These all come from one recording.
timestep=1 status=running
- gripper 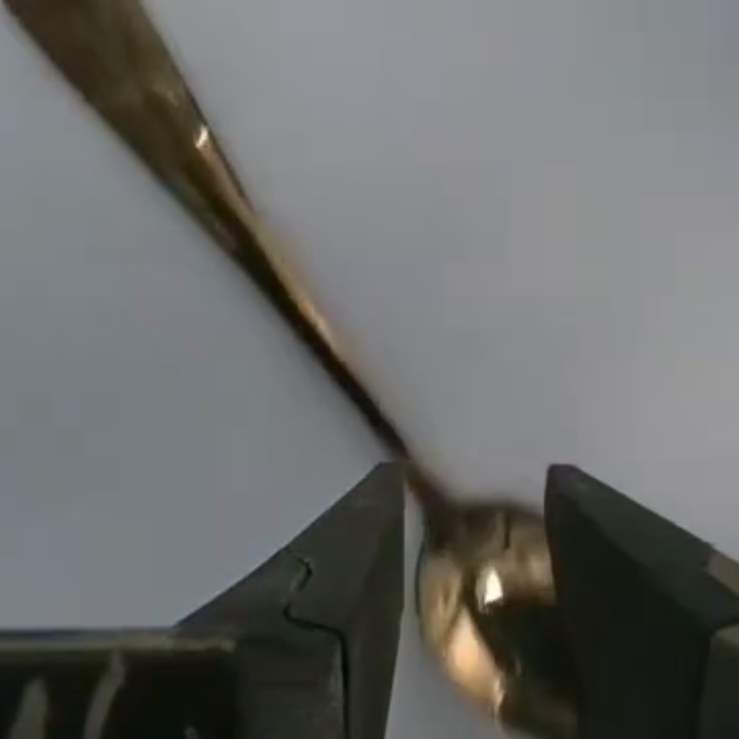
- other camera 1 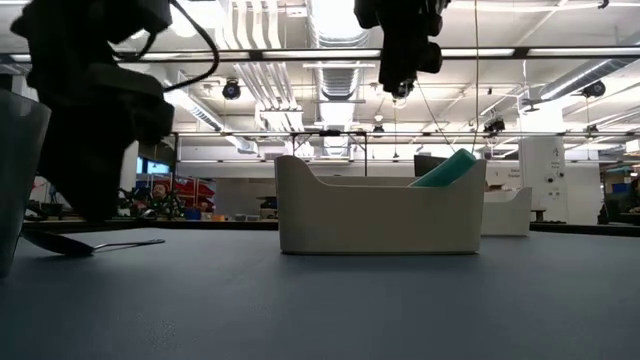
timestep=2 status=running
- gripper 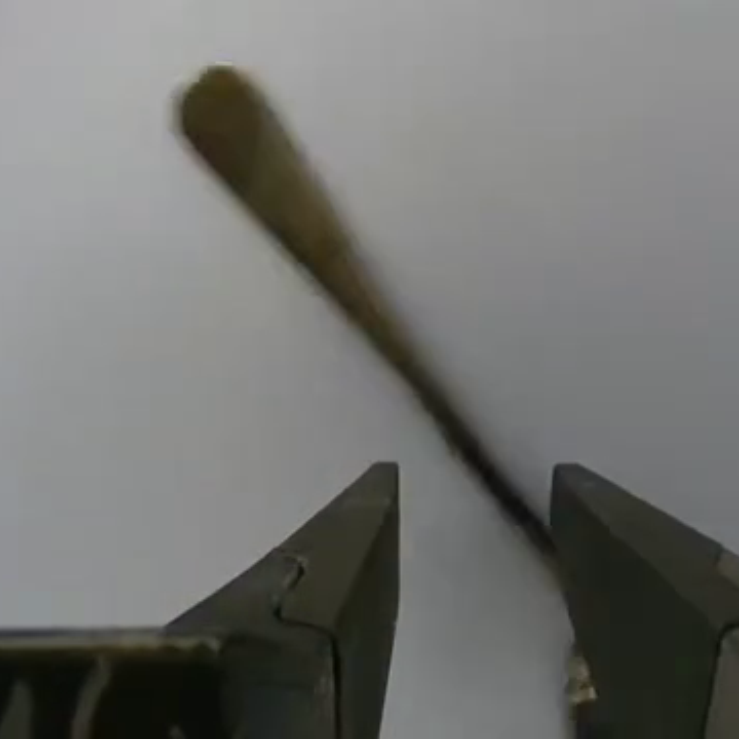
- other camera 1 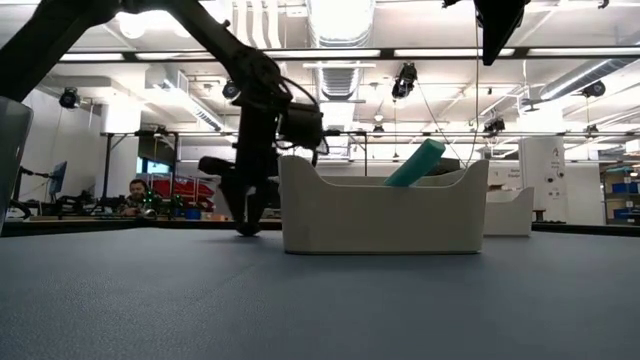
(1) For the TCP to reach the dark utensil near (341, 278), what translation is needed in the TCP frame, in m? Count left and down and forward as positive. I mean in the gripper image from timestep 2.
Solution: [0.024, -0.030, 0.026]
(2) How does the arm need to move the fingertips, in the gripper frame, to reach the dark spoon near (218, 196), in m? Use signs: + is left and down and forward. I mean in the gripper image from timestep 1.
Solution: [0.044, -0.046, 0.019]
